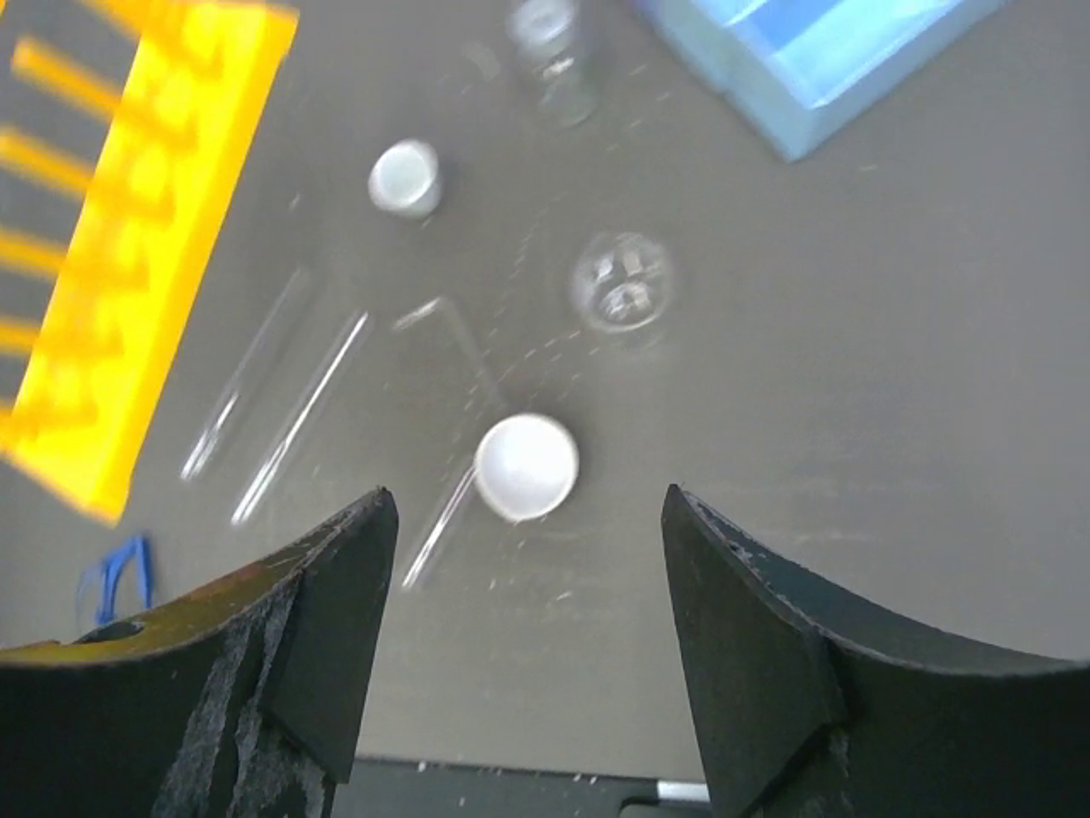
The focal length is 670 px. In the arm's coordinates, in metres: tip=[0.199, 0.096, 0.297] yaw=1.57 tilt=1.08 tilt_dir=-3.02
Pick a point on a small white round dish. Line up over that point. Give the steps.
Small white round dish: at (527, 467)
Where the gripper would land: (631, 532)
Error right in the picture ≈ -0.065 m
Error up in the picture ≈ 0.041 m
Picture right, in the arm's axes = (cos(yaw), sin(yaw)) = (cos(1.57), sin(1.57)) = (0.001, 1.000)
Picture up, in the arm's axes = (-sin(yaw), cos(yaw)) = (-1.000, 0.001)
Move = error right * picture right + error up * picture up = -0.065 * (0.001, 1.000) + 0.041 * (-1.000, 0.001) = (-0.041, -0.065) m
Target = tip + move = (0.199, 0.096) + (-0.041, -0.065) = (0.158, 0.031) m
Length of the move = sqrt((-0.041)^2 + (-0.065)^2) = 0.077 m
Lined up before the move (within 0.02 m)? 0.077 >= 0.02, so no
